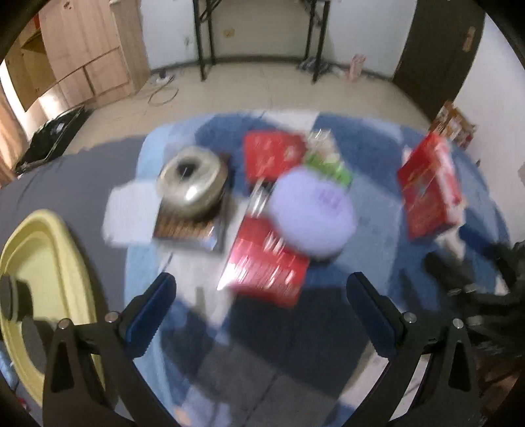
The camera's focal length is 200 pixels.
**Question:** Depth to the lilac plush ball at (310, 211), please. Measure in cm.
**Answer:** 12.0

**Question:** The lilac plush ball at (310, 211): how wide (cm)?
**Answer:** 6.0

